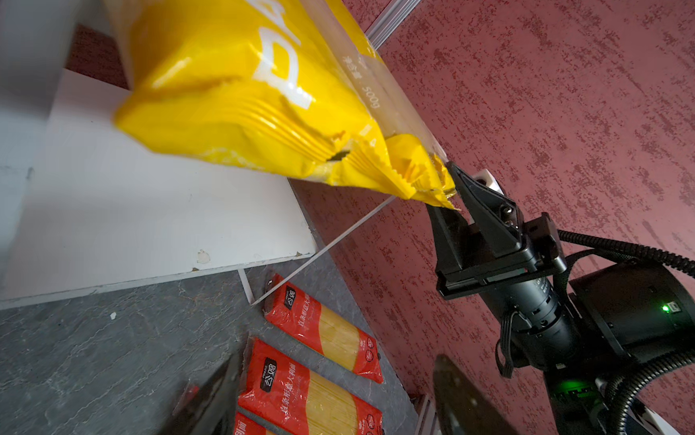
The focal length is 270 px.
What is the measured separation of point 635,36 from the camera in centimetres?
45.5

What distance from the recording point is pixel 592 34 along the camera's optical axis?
479 mm

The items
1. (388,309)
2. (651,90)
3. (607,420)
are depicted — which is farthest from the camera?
(388,309)

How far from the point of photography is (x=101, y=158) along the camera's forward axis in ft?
0.692

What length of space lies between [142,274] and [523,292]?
299 millimetres

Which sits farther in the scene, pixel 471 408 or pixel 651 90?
pixel 651 90

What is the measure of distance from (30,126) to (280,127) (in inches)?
2.96

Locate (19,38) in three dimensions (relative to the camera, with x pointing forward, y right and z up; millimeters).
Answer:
(58, -75, 38)

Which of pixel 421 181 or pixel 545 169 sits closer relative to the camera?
pixel 421 181

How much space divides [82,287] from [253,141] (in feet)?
0.613

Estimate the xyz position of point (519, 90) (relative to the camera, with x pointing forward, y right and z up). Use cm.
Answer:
(53.1, 32.9, 22.8)

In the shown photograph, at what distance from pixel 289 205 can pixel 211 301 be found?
0.179 m

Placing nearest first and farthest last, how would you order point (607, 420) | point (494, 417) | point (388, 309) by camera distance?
point (494, 417) → point (607, 420) → point (388, 309)

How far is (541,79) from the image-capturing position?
1.689 feet

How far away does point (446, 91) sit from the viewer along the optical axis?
58.8cm

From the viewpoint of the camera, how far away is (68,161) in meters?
0.192

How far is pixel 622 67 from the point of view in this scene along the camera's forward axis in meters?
0.466

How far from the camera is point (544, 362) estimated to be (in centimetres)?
24.6

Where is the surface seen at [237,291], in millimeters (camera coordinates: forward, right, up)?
(430, -180, -113)

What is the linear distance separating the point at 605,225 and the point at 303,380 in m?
0.574

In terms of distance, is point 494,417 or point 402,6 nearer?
point 494,417

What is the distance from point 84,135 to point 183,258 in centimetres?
12.3

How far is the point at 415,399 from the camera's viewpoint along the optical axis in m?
0.677
